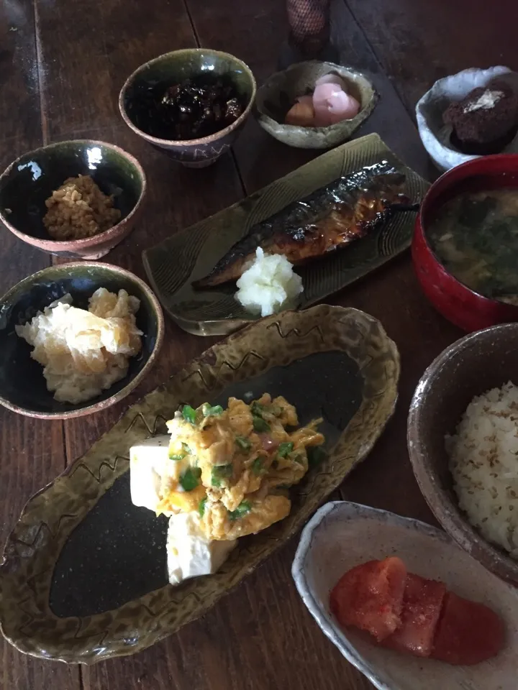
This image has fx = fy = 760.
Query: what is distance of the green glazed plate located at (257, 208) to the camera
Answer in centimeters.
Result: 58.8 cm
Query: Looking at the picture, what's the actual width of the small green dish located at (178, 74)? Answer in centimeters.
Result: 10.8 cm
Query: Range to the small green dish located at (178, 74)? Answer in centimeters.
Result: 62.0 cm
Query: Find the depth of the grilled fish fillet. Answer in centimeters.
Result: 56.3 cm
